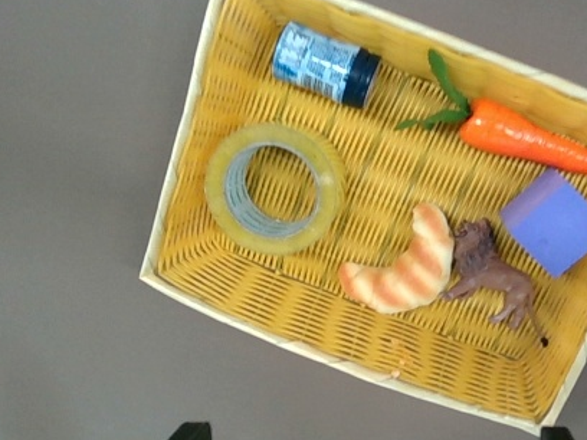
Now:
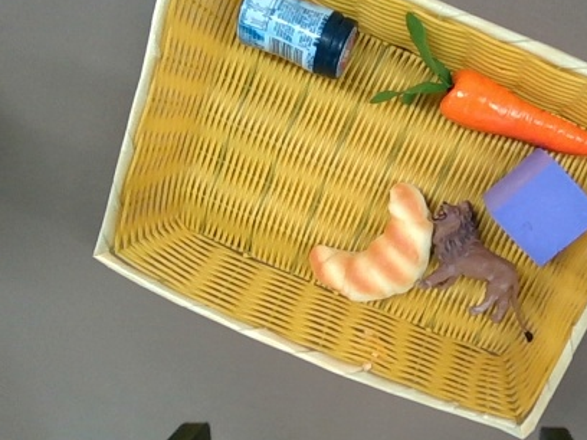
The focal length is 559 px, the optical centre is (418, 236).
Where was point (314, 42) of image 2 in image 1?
[344, 78]
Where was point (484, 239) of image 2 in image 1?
[500, 252]
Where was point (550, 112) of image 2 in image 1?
[560, 135]
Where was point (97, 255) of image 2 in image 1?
[142, 276]
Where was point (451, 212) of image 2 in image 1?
[471, 229]
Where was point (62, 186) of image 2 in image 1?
[103, 212]
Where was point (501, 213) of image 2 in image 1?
[517, 229]
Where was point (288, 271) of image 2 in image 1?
[318, 286]
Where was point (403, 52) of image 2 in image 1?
[423, 82]
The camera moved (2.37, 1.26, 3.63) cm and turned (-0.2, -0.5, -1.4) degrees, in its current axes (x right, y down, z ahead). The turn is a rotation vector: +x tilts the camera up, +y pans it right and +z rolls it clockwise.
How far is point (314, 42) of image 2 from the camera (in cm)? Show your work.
Same point in image 1: (344, 78)
Lens distortion: small
Without the rotation = (344, 78) rotated by (0.2, 0.5, 1.4) degrees = (353, 74)
Disparity in x = 353 - 314 = 39 px
Pixels from centre = 353 - 418 = -65 px
Depth = (focal length * move right - pixels from centre * move ahead) / disparity = (559 * 2.37 - (-65) * 3.63) / 39 = (1324.83 - (-235.95)) / 39 = 1560.78 / 39 = 40.0 cm
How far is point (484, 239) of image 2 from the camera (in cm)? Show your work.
Same point in image 1: (500, 252)
Lens distortion: small
Without the rotation = (500, 252) rotated by (0.2, 0.5, 1.4) degrees = (505, 252)
Disparity in x = 505 - 484 = 21 px
Pixels from centre = 505 - 418 = 87 px
Depth = (focal length * move right - pixels from centre * move ahead) / disparity = (559 * 2.37 - 87 * 3.63) / 21 = (1324.83 - 315.81) / 21 = 1009.02 / 21 = 48.0 cm
